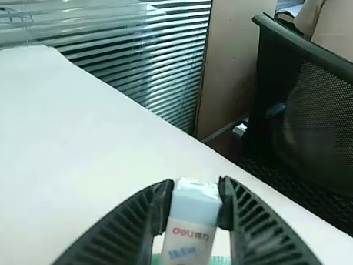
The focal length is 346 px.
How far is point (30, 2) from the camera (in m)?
0.735
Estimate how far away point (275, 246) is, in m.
0.096
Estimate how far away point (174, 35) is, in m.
1.113
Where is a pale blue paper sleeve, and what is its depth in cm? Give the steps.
Position in the image: (188, 253)
Edges: (162, 246), (211, 255)
Size in the image = √((211 - 162)² + (255 - 246)²) = 50 px
Physical size ≈ 1.8 cm
Distance = focal length · physical size / size in the image = 346 · 1.8 / 50 = 12.5 cm
